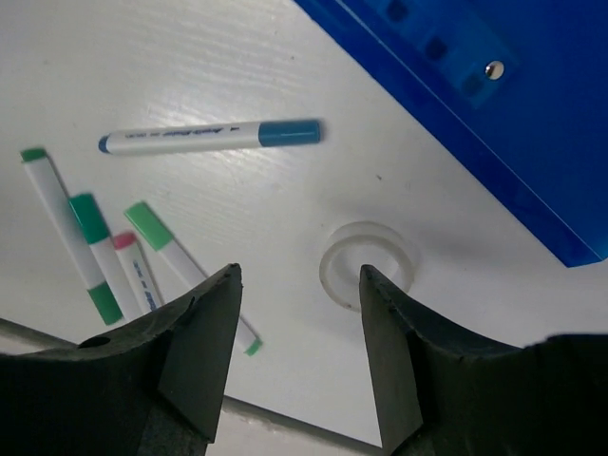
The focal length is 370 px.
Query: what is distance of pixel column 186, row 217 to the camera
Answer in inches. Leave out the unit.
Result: 9
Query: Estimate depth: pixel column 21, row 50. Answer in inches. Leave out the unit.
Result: 8
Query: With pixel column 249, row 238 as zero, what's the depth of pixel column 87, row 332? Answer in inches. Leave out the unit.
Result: 2
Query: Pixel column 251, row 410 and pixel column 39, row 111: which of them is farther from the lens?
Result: pixel column 251, row 410
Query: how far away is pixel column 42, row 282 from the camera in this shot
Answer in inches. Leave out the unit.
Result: 10
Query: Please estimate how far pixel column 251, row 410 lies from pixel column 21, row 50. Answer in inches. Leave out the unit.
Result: 11
